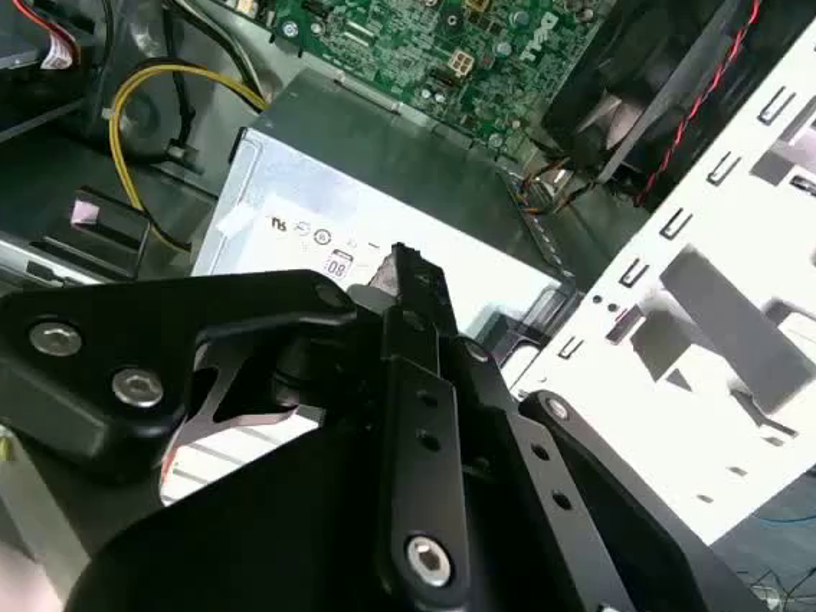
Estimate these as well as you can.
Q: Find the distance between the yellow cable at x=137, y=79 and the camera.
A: 0.278 m
